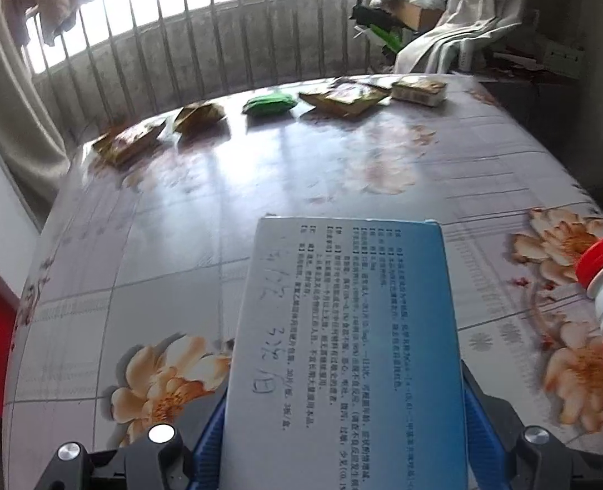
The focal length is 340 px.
### how far between the flowered table seen at (344,176) and the pale blue carton seen at (344,399)
In cm, please. No need to be exact. Don't use digits.
twenty-six centimetres

### how far between point (264,173) and the green packet seen at (268,104)
In cm, please. No need to be exact. Don't use digits.
fifteen centimetres

### how far between point (511,383) and point (499,374)
In cm, please. No need to be exact. Don't use digits.
one centimetre

